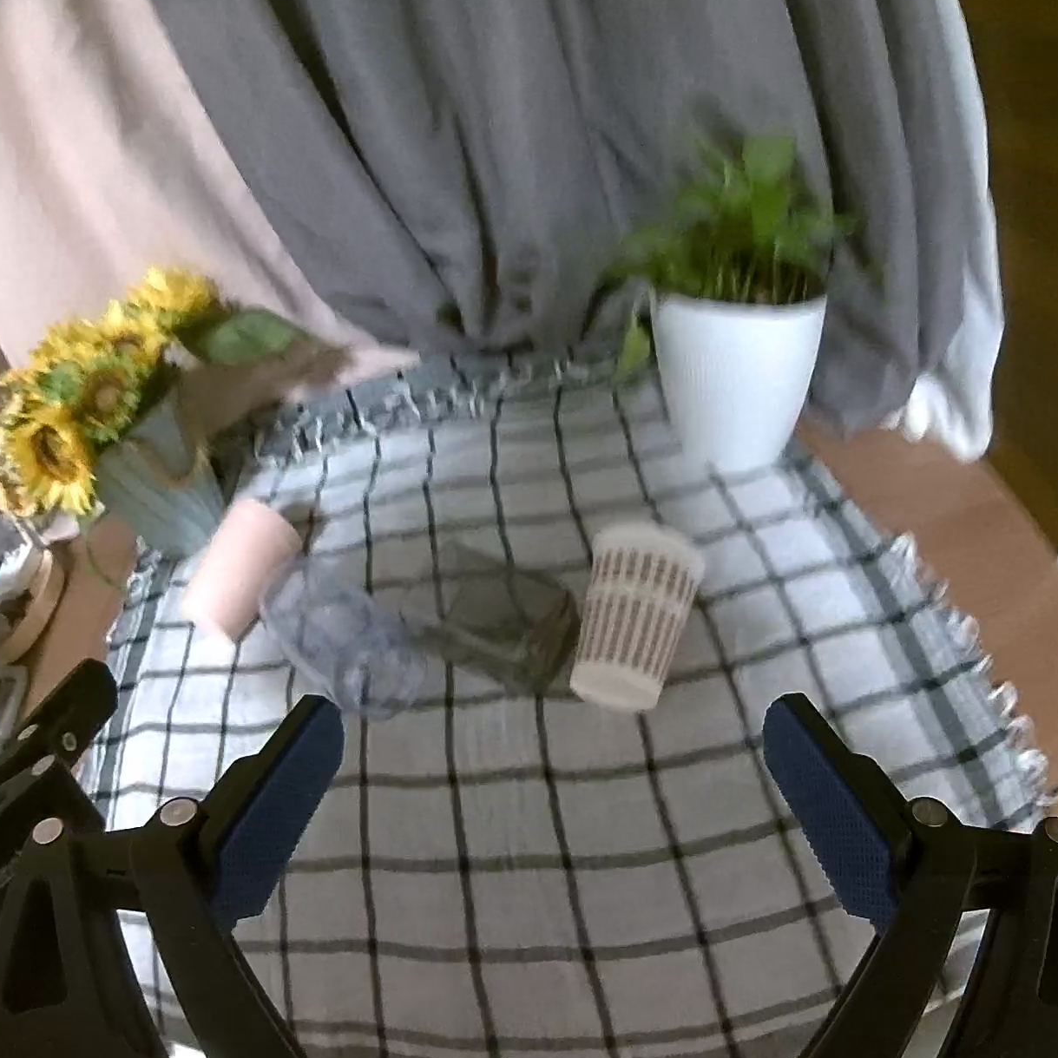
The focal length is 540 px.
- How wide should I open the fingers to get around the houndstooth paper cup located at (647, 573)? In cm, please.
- roughly 5.8 cm
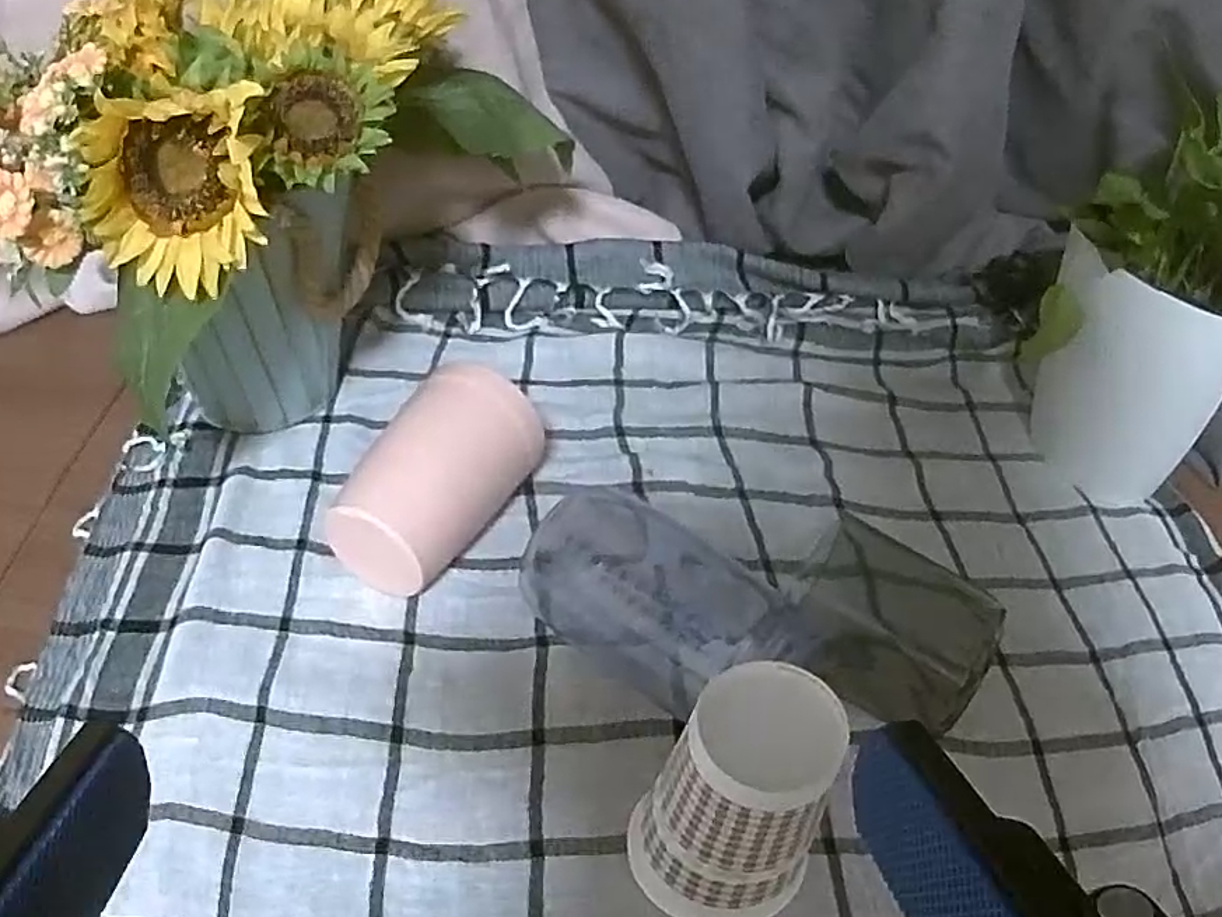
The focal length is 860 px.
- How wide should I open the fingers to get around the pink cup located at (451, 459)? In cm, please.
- roughly 6.6 cm
